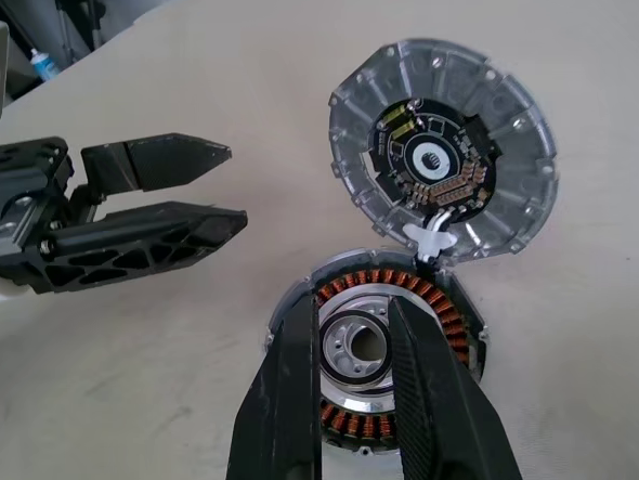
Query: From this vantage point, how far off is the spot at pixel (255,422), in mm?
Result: 64 mm
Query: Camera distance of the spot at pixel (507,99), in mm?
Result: 137 mm
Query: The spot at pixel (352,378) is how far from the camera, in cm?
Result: 17.4 cm
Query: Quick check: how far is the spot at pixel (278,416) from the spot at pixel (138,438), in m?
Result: 0.169 m
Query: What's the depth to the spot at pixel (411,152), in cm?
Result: 17.5 cm
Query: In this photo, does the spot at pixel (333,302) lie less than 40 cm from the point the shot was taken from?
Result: yes
